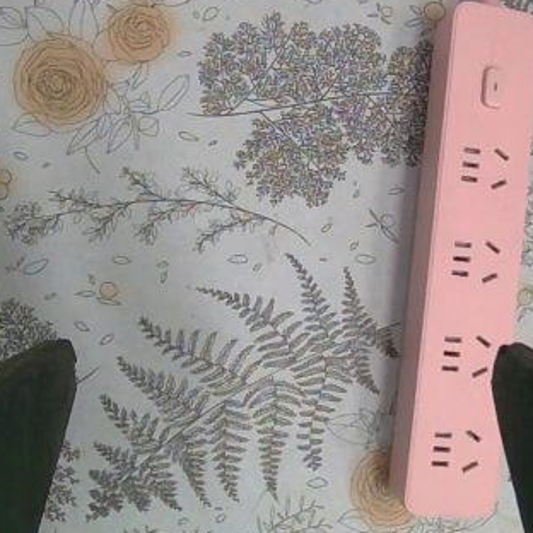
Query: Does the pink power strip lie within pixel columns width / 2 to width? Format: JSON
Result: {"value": "yes"}
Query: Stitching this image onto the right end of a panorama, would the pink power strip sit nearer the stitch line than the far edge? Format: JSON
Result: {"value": "no"}
